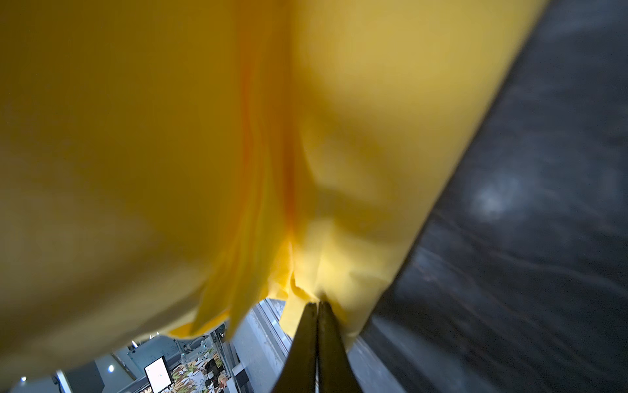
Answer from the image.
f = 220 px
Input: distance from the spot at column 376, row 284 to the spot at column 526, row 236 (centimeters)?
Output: 4.2 cm
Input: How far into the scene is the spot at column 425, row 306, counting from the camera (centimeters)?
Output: 6.2 cm
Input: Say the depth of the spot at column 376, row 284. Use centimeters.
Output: 7.1 cm
